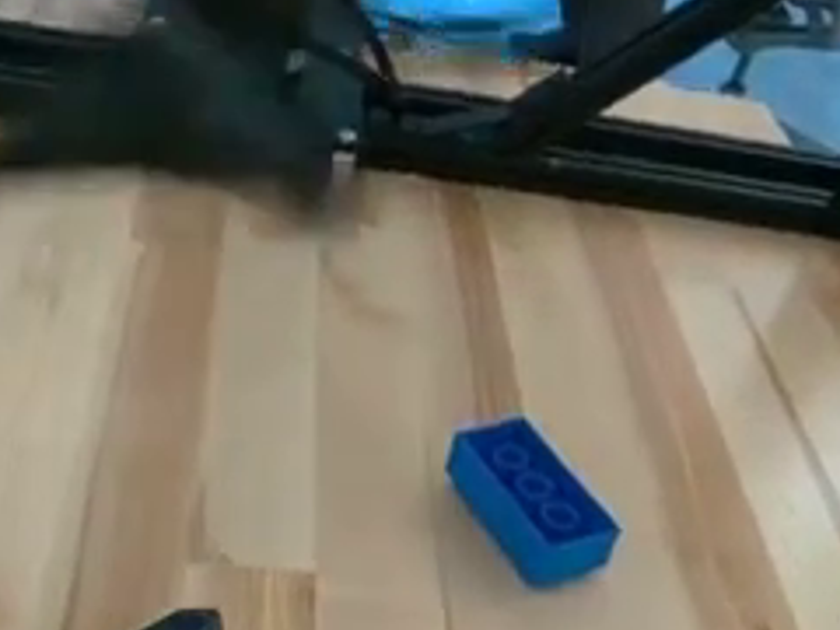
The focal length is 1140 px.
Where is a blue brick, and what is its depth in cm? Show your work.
Pixel: (526, 495)
Opposite edges: (475, 429), (586, 573)
Span in the image = √((586 - 475)² + (573 - 429)²) = 182 px
Real span ≈ 6.9 cm
Depth = focal length · real span / span in the image = 1140 · 6.9 / 182 = 43.2 cm
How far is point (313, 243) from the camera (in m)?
0.545
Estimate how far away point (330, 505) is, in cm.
41.6
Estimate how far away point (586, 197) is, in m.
0.636
